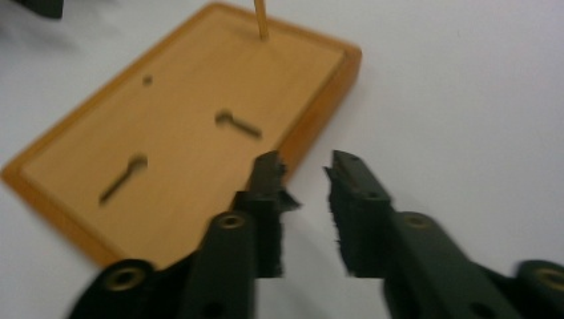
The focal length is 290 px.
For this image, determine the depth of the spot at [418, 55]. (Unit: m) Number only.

0.199

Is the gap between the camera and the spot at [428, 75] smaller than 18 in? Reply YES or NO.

YES.

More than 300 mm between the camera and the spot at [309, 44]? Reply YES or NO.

NO.

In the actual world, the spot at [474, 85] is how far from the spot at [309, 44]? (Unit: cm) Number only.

10.8

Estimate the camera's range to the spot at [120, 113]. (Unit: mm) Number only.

156

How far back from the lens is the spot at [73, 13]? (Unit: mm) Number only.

244

